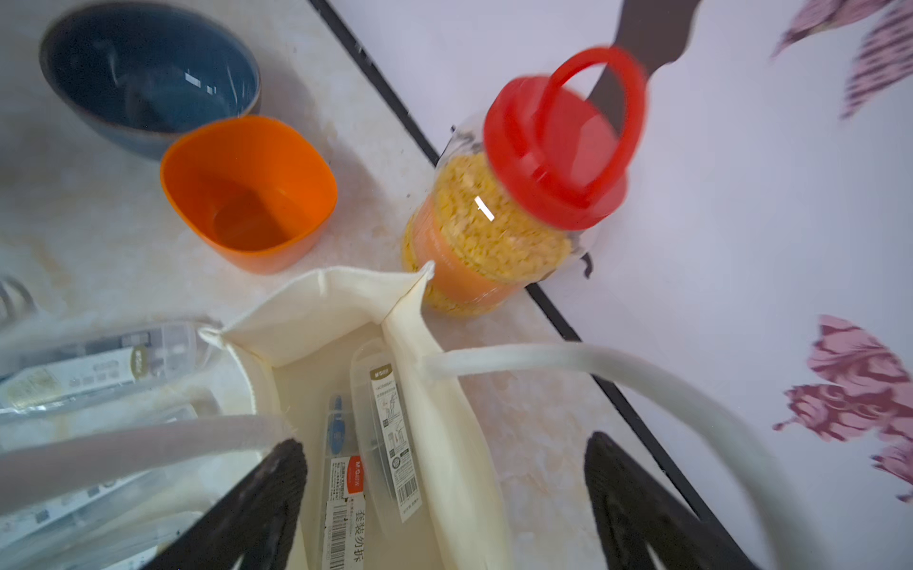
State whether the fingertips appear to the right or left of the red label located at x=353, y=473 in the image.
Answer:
right
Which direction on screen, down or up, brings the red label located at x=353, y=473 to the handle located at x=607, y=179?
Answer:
up
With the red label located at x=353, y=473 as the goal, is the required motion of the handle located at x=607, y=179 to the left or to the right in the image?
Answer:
left
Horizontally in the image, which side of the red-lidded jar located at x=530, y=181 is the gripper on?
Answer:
left
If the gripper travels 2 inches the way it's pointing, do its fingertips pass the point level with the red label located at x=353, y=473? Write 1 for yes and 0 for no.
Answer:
0
